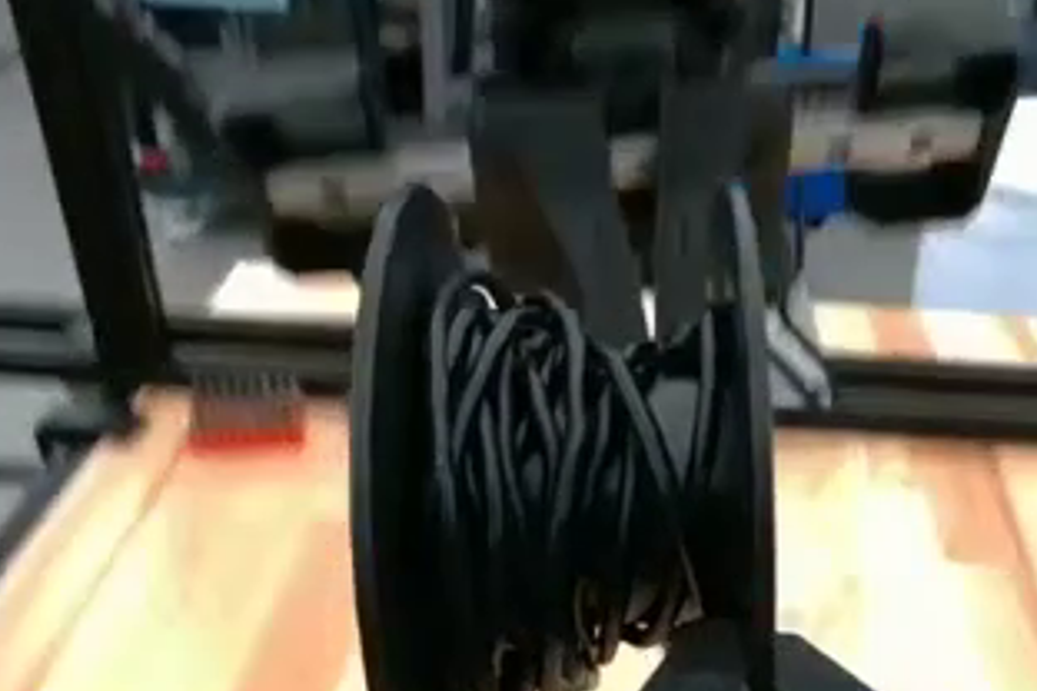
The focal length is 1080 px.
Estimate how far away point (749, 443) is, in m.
0.106
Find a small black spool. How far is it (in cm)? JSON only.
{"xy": [427, 642], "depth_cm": 11.5}
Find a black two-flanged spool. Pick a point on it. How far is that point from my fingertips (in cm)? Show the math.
Where the fingertips would meet: pixel (754, 669), depth ≈ 10.9 cm
Black two-flanged spool: pixel (669, 499), depth ≈ 11.3 cm
Ahead = object depth - fingertip depth = 11.3 - 10.9 = 0.4 cm
Right of the fingertips ≈ -0.8 cm
Down from the fingertips ≈ -1.7 cm
Distance = sqrt(ahead^2 + right^2 + down^2) = sqrt(0.4^2 + (-0.8)^2 + (-1.7)^2) = 1.9 cm
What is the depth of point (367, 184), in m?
0.249
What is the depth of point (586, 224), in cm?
22.5
